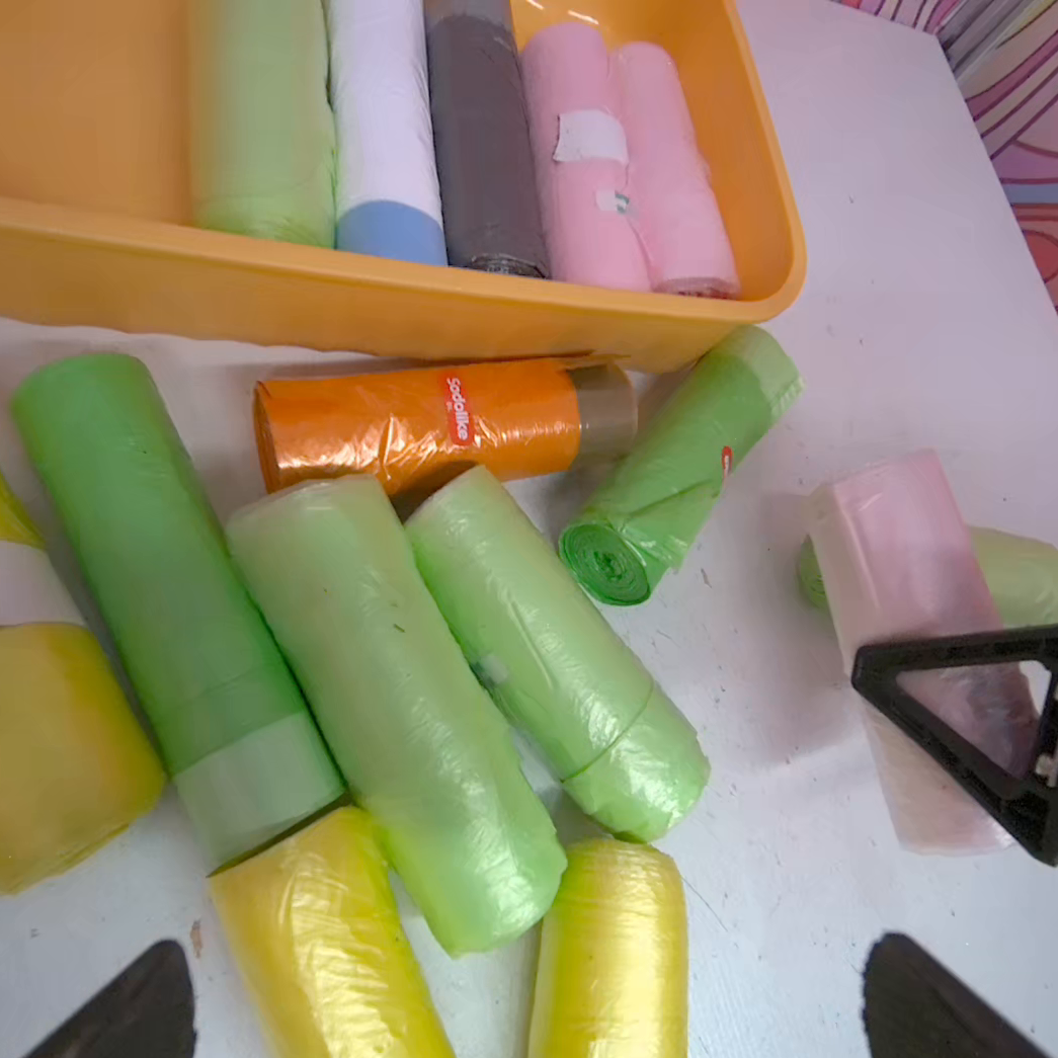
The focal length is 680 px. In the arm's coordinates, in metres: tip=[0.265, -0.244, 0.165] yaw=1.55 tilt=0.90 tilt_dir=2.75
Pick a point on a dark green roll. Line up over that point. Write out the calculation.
Dark green roll: at (629, 538)
Spot straight below the gripper: (356, 922)
Gap right in the image ~ 0.090 m
Gap up in the image ~ 0.122 m
Image right, in the arm's axes = (cos(yaw), sin(yaw)) = (cos(1.55), sin(1.55)) = (0.021, 1.000)
Image up, in the arm's axes = (-sin(yaw), cos(yaw)) = (-1.000, 0.021)
Move = gap right * image right + gap up * image up = 0.090 * (0.021, 1.000) + 0.122 * (-1.000, 0.021) = (-0.120, 0.093) m
Target = tip + move = (0.265, -0.244) + (-0.120, 0.093) = (0.145, -0.151) m
Distance to move = sqrt((-0.120)**2 + 0.093**2) = 0.152 m
Already lined up (within 0.02 m)? 0.152 >= 0.02, so no
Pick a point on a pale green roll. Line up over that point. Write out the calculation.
Pale green roll: at (554, 664)
Spot straight below the gripper: (356, 922)
Gap right in the image ~ 0.059 m
Gap up in the image ~ 0.073 m
Image right, in the arm's axes = (cos(yaw), sin(yaw)) = (cos(1.55), sin(1.55)) = (0.021, 1.000)
Image up, in the arm's axes = (-sin(yaw), cos(yaw)) = (-1.000, 0.021)
Move = gap right * image right + gap up * image up = 0.059 * (0.021, 1.000) + 0.073 * (-1.000, 0.021) = (-0.072, 0.061) m
Target = tip + move = (0.265, -0.244) + (-0.072, 0.061) = (0.193, -0.183) m
Distance to move = sqrt((-0.072)**2 + 0.061**2) = 0.094 m
Already lined up (within 0.02 m)? 0.094 >= 0.02, so no
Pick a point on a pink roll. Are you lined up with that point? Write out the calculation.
Pink roll: at (594, 250)
Spot straight below the gripper: (356, 922)
Gap right in the image ~ 0.077 m
Gap up in the image ~ 0.242 m
Image right, in the arm's axes = (cos(yaw), sin(yaw)) = (cos(1.55), sin(1.55)) = (0.021, 1.000)
Image up, in the arm's axes = (-sin(yaw), cos(yaw)) = (-1.000, 0.021)
Move = gap right * image right + gap up * image up = 0.077 * (0.021, 1.000) + 0.242 * (-1.000, 0.021) = (-0.240, 0.082) m
Target = tip + move = (0.265, -0.244) + (-0.240, 0.082) = (0.025, -0.162) m
Distance to move = sqrt((-0.240)**2 + 0.082**2) = 0.254 m
Lined up (within 0.02 m)? 0.254 >= 0.02, so no
